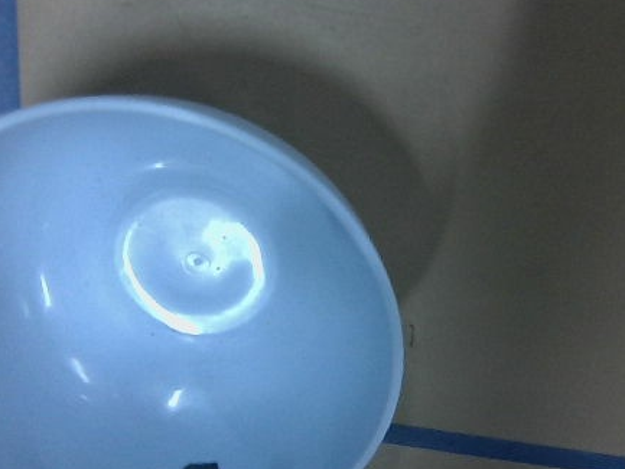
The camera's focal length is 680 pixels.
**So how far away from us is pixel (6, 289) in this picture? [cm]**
21.6

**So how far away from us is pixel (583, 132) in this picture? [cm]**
20.7

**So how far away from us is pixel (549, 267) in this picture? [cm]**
22.9

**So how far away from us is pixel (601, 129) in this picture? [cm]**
20.6

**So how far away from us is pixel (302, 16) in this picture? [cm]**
20.4

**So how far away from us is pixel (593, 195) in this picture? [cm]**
21.5

